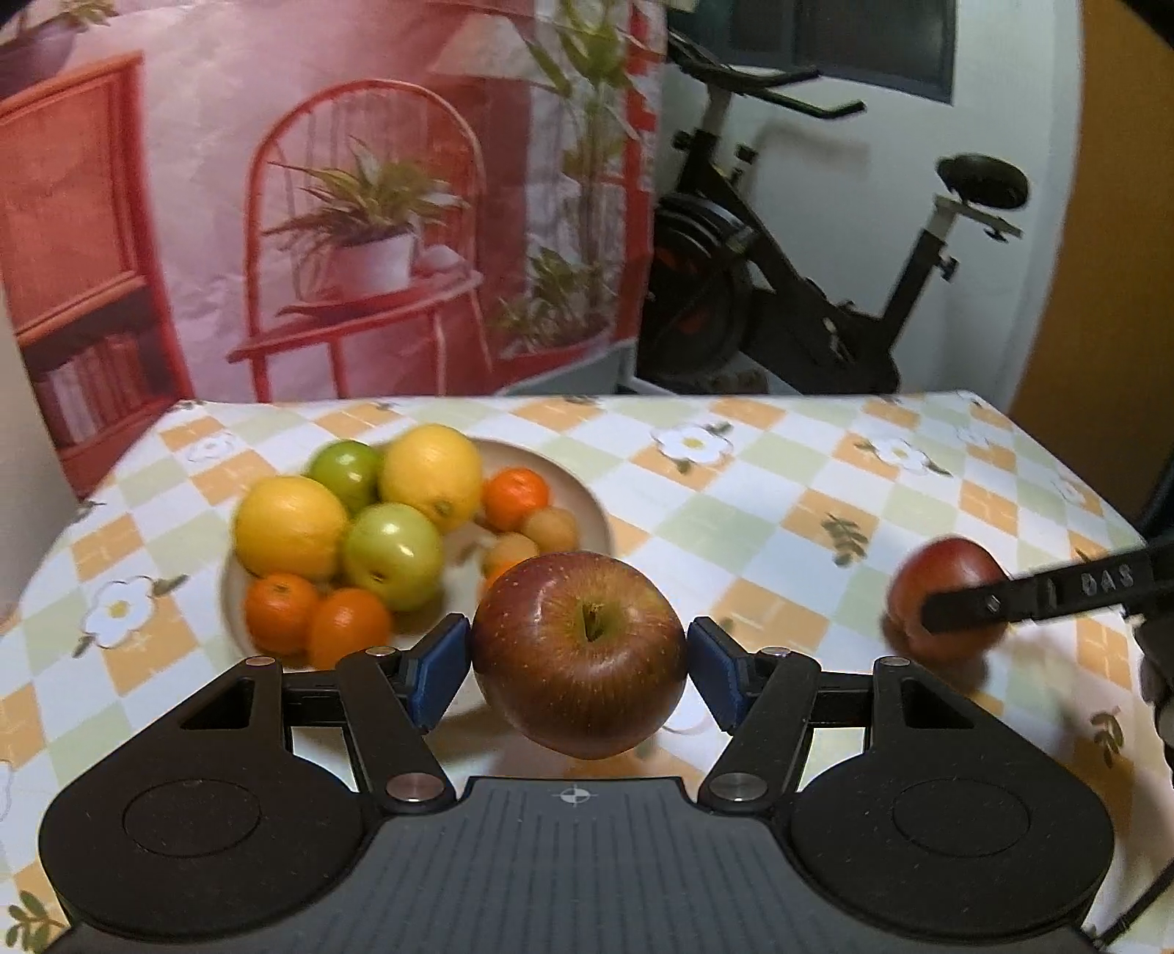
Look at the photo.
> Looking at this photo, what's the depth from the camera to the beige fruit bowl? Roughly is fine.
around 11 inches
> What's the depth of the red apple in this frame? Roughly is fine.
around 5 inches
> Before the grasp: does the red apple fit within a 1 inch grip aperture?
no
